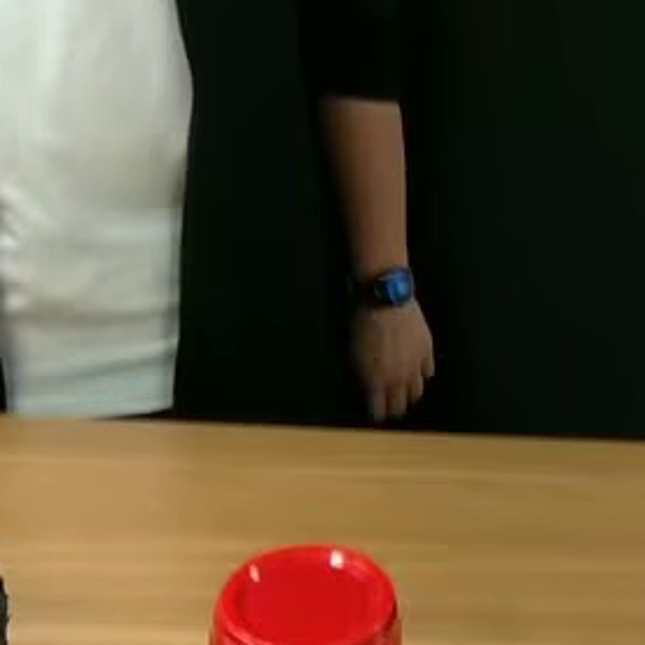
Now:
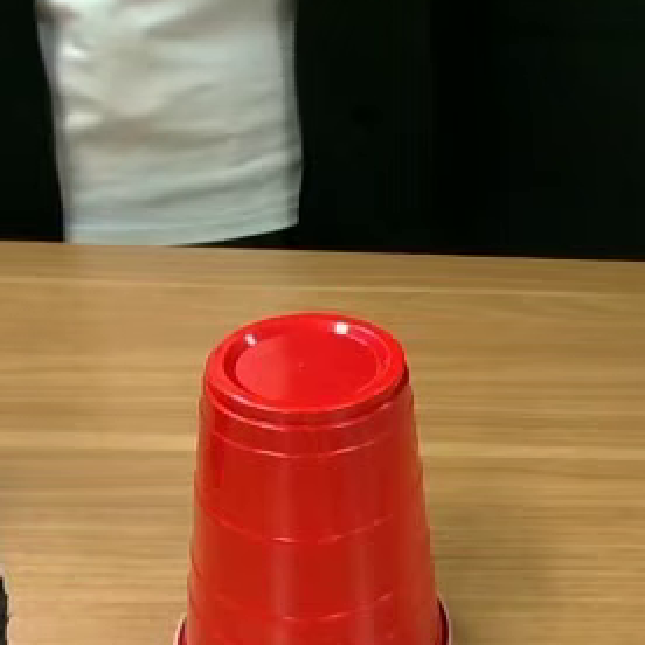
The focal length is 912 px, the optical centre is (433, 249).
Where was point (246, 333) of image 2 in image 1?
[250, 568]
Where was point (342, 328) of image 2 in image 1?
[337, 561]
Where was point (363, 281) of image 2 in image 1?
[355, 464]
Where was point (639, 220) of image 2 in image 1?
[619, 392]
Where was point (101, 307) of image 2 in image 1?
[104, 491]
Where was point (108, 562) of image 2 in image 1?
out of view
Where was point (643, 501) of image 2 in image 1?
out of view
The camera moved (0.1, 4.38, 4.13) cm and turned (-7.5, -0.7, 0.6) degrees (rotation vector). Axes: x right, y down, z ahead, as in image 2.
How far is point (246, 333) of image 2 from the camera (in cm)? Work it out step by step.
In image 1: (250, 568)
Lens distortion: small
Corrected for the turn = (250, 568) rotated by (7.5, 0.7, -0.6) degrees = (271, 440)
Parallax in y = 440 - 333 = 107 px
Pixels from centre = 440 - 249 = 191 px
Depth = (focal length * move down - pixels from centre * move ahead) / parallax = (912 * 4.38 - 191 * 4.13) / 107 = (3994.56 - 788.83) / 107 = 3205.73 / 107 = 30.0 cm
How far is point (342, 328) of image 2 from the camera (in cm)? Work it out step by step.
In image 1: (337, 561)
Lens distortion: small
Corrected for the turn = (337, 561) rotated by (7.5, 0.7, -0.6) degrees = (354, 433)
Parallax in y = 433 - 328 = 105 px
Pixels from centre = 433 - 249 = 184 px
Depth = (focal length * move down - pixels from centre * move ahead) / parallax = (912 * 4.38 - 184 * 4.13) / 105 = (3994.56 - 759.92) / 105 = 3234.64 / 105 = 30.8 cm
